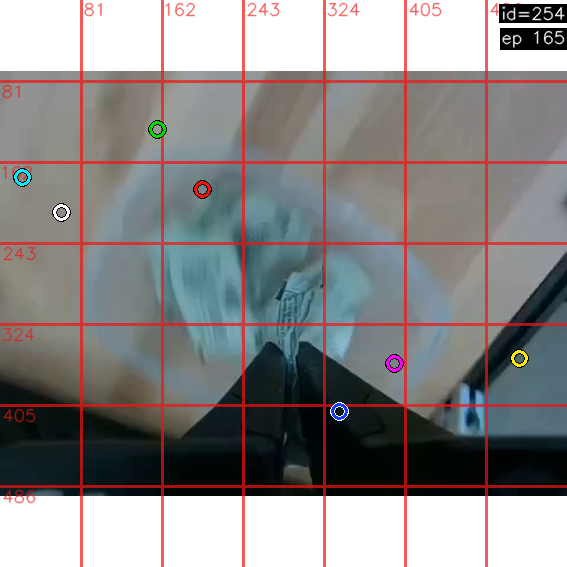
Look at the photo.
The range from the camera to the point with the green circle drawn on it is 16 cm.
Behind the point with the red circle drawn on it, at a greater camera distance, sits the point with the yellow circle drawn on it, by 6 cm.
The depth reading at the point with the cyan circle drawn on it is 16 cm.
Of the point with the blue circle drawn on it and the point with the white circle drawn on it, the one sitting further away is the point with the white circle drawn on it.
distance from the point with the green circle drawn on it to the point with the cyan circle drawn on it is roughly 6 cm
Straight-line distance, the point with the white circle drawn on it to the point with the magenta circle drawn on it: 19 cm.
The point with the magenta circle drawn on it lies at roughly 22 cm from the camera.
